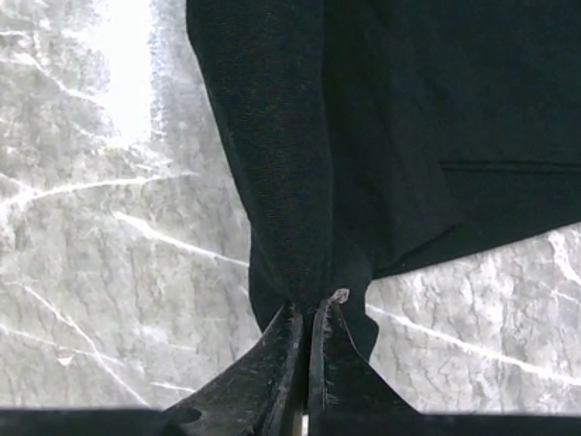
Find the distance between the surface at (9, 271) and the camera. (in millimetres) approximately 303 mm
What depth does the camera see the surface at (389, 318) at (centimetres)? approximately 30.6 cm
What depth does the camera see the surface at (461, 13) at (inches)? approximately 11.7 in
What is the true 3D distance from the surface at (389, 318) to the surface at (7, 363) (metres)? approximately 0.209 m
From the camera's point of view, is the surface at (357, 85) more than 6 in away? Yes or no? yes
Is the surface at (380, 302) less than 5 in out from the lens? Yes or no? no
